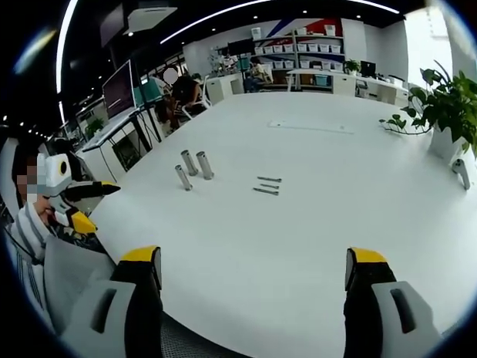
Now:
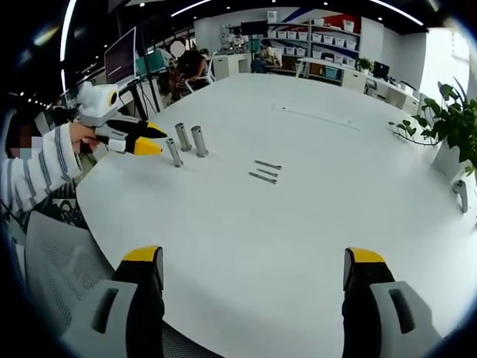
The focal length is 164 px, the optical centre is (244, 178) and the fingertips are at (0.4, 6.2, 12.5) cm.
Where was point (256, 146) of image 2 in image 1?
[256, 164]
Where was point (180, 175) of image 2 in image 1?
[190, 197]
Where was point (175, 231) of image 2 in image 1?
[187, 248]
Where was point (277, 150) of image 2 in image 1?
[276, 165]
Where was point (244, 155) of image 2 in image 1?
[247, 173]
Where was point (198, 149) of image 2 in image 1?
[204, 172]
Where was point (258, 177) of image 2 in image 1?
[261, 191]
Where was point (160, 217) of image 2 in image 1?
[176, 236]
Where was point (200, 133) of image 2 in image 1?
[205, 157]
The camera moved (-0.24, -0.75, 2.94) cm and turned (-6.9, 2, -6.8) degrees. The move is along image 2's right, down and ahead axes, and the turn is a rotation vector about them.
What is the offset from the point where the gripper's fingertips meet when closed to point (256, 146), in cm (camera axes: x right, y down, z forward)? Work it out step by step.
Match in image 1: (256, 164)
Lens distortion: small
Without the rotation = (256, 164) rotated by (6.9, -2, 6.8) degrees = (253, 145)
Disparity in x = 253 - 256 = -3 px, too small to triangulate
Depth ≈ 35.1 cm
Right of the camera = (x - centre x) · depth / focal length = (256 - 244) · 35.1 / 164 = 2.6 cm
Down from the camera = (y - centre y) · depth / focal length = (146 - 178) · 35.1 / 164 = -6.8 cm
Offset = (right, down, depth) - fingertips = (2.6, -6.8, 35.1) - (0.4, 6.2, 12.5) = (2.2, -13.0, 22.6) cm
Between the fingers? no
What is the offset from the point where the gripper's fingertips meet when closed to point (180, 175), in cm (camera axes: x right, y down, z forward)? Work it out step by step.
Match in image 1: (190, 197)
Lens distortion: small
Without the rotation = (190, 197) rotated by (6.9, -2, 6.8) degrees = (183, 170)
Disparity in y = 170 - 175 = -5 px, too small to triangulate
Depth ≈ 30.4 cm
Right of the camera ≈ -12.6 cm
Down from the camera ≈ -0.5 cm
Offset = (right, down, depth) - fingertips = (-12.6, -0.5, 30.4) - (0.4, 6.2, 12.5) = (-13.0, -6.7, 17.9) cm
Between the fingers? no
